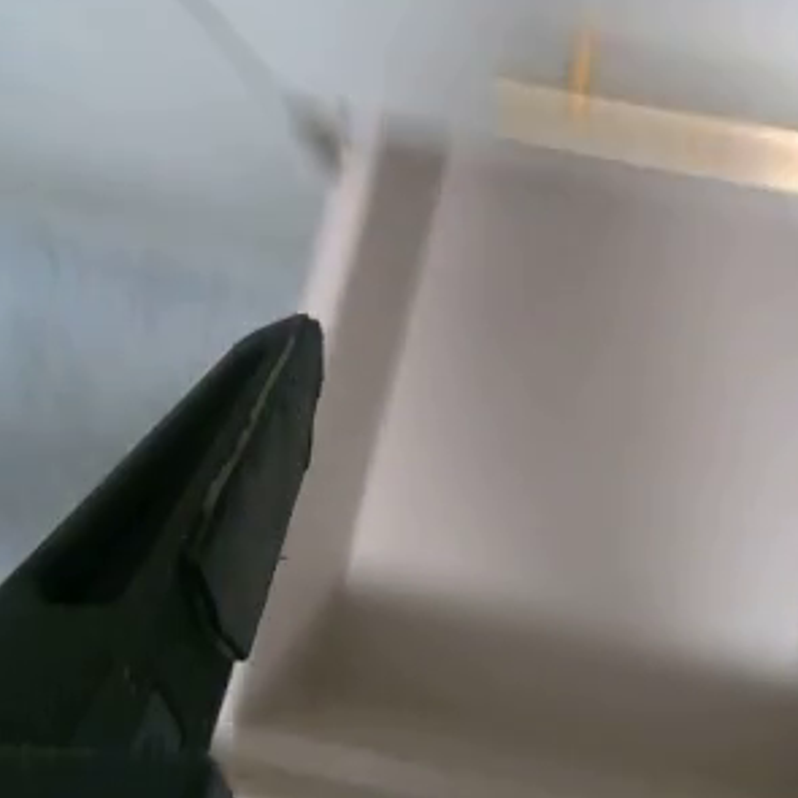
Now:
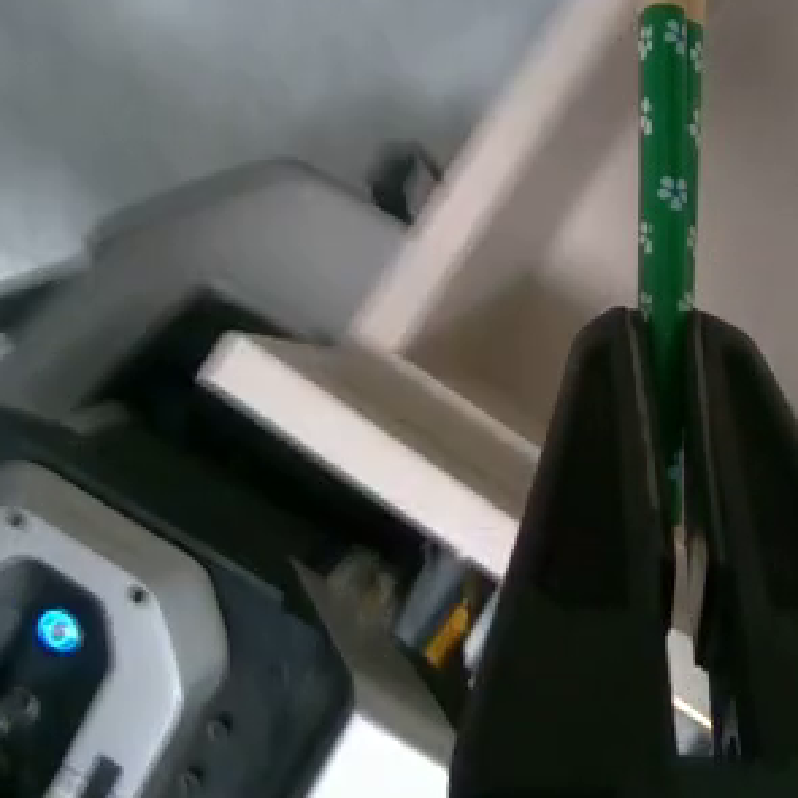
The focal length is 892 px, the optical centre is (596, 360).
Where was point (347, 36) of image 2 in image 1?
[168, 392]
